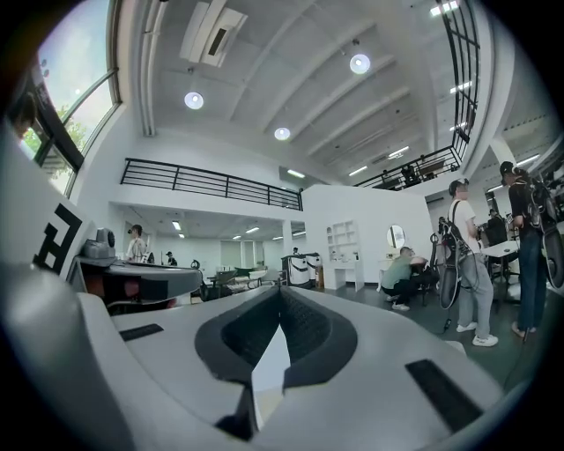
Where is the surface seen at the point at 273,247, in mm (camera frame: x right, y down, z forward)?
(-575, 1550, 8233)

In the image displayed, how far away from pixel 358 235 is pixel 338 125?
4271 mm

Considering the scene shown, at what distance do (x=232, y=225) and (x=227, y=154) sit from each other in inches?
97.70

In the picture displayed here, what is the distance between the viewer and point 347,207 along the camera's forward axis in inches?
137.51

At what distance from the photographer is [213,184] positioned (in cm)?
340.8

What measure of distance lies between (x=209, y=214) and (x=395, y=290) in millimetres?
4272

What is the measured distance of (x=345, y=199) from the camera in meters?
3.546

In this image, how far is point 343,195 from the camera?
142.32 inches

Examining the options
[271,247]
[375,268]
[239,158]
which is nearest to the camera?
[375,268]

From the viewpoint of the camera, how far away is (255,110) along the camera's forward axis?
3633mm

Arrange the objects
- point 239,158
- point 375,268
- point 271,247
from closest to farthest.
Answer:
1. point 375,268
2. point 239,158
3. point 271,247

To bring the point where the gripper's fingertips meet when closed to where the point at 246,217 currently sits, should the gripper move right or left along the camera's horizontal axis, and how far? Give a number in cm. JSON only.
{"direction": "left", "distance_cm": 105.0}

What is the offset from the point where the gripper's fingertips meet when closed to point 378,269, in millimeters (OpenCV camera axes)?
(2309, 1075, 2608)

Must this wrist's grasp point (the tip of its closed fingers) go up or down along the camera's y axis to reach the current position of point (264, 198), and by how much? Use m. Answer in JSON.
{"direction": "up", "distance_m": 0.867}

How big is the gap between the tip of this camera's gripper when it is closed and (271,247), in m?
8.242

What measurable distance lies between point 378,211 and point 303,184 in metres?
4.730

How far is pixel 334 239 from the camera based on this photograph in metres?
3.692

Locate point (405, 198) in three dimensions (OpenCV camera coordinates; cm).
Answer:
(279.0, -55.9, 236.8)

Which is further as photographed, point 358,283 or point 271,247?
point 271,247

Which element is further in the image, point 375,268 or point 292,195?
point 292,195

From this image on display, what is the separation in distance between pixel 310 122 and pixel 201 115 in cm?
385.1

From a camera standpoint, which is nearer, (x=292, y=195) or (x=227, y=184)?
(x=227, y=184)

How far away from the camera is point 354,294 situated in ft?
8.159

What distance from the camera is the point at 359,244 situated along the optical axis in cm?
315.8

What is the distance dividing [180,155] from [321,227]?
15.516ft

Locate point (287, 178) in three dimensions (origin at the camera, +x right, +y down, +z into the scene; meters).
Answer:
(0.247, -2.266, 6.528)

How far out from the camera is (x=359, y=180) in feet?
22.222
